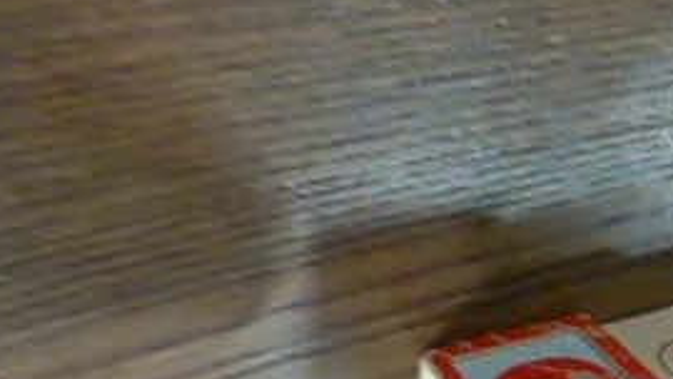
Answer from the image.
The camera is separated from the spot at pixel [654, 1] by 4.1 inches.
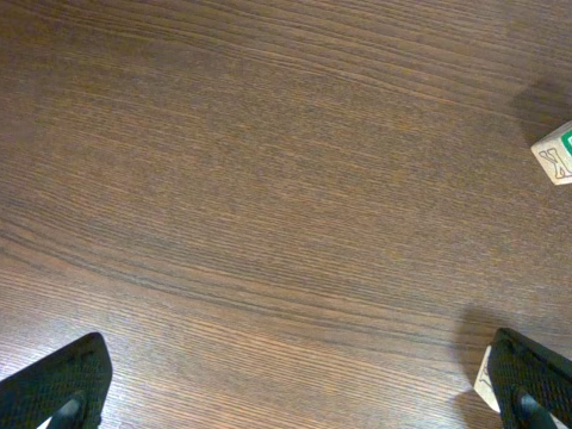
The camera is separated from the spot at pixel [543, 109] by 9.6 inches.
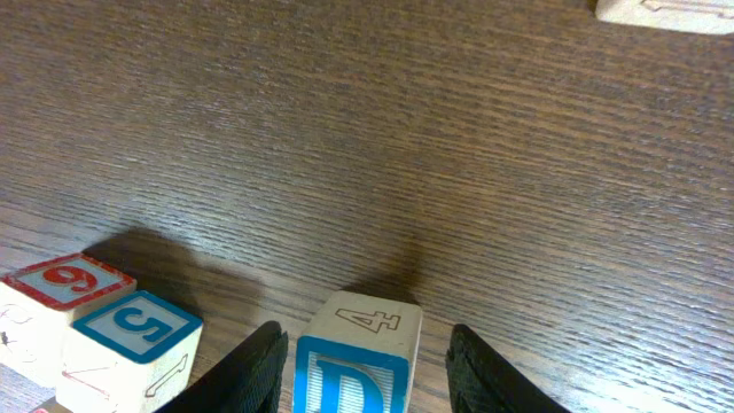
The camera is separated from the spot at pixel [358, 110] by 4.5 inches.
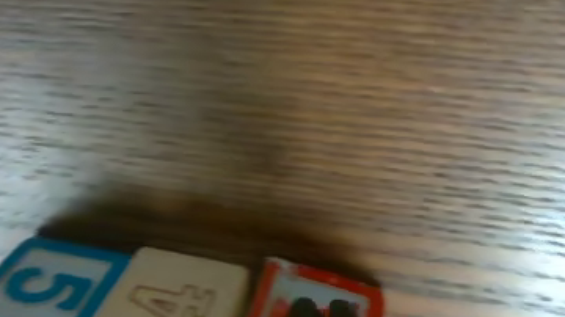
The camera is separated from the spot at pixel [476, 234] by 4.4 inches.
